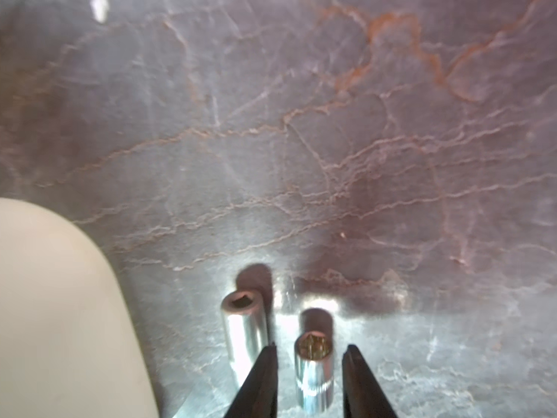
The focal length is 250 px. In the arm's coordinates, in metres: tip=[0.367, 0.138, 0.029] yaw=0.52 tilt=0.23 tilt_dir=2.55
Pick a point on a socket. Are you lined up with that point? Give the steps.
Socket: pixel (315, 383)
Spot straight below the gripper: (308, 353)
Gap right in the picture ≈ 0.002 m
Gap up in the picture ≈ -0.012 m
Picture right, in the arm's axes = (cos(yaw), sin(yaw)) = (cos(0.52), sin(0.52)) = (0.868, 0.497)
Picture up, in the arm's axes = (-sin(yaw), cos(yaw)) = (-0.497, 0.868)
Move = gap right · picture right + gap up · picture up = 0.002 · (0.868, 0.497) + (-0.012) · (-0.497, 0.868) = (0.008, -0.009) m
New position = tip + move = (0.367, 0.138) + (0.008, -0.009) = (0.375, 0.129) m
Length of the move = √(0.008² + (-0.009)²) = 0.012 m
Lined up (within 0.02 m)? 0.012 < 0.02, so yes
